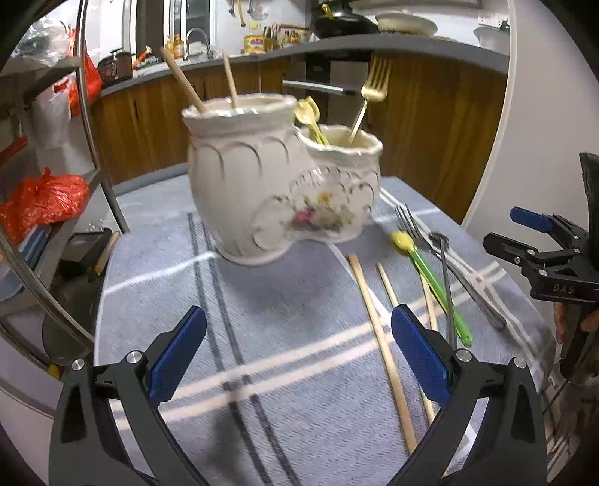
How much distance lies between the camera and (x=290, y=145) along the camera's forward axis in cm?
14.6

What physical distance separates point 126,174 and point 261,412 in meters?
1.705

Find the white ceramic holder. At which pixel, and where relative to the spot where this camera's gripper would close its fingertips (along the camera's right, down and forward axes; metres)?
(277, 186), offset (-0.013, -0.074, 0.019)

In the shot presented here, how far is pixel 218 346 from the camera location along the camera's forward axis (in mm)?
145

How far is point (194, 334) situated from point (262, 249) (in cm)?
10.3

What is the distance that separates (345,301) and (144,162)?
1.626 meters

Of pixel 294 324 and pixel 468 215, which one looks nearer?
pixel 294 324

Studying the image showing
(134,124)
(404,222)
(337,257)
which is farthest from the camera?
(134,124)

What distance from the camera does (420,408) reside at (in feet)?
0.357

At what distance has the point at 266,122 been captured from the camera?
0.125 metres

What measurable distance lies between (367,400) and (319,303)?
83 millimetres

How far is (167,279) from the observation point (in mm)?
184

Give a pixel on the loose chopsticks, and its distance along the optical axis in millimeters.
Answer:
(378, 336), 152 millimeters

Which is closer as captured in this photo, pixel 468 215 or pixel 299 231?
pixel 299 231

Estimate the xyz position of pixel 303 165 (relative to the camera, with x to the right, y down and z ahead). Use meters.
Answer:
(0.005, -0.058, 0.162)

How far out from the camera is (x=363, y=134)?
0.665 ft

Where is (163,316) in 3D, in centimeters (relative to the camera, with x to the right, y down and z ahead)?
(-10.7, 5.8, 15.7)

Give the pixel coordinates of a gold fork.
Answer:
(369, 97)

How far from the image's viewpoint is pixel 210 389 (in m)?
0.120

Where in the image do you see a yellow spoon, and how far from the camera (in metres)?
(308, 116), 0.194 metres

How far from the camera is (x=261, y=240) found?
0.177 m

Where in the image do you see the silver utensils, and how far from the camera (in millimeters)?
(445, 264), 206 millimeters
